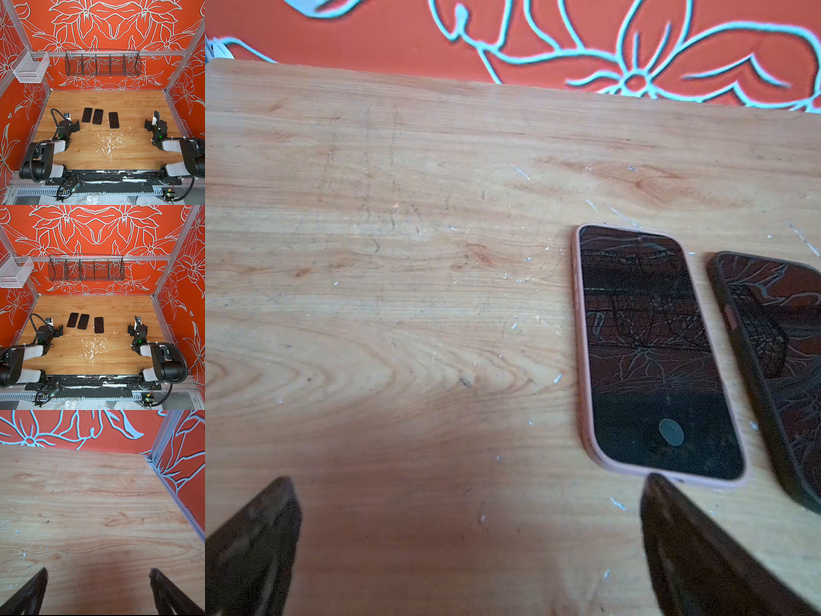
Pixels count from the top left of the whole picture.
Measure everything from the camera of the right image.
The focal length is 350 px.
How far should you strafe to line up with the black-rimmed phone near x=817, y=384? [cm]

right: 18.9

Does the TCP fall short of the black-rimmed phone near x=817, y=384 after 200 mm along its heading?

nope

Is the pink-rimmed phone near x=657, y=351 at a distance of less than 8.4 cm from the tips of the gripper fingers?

nope

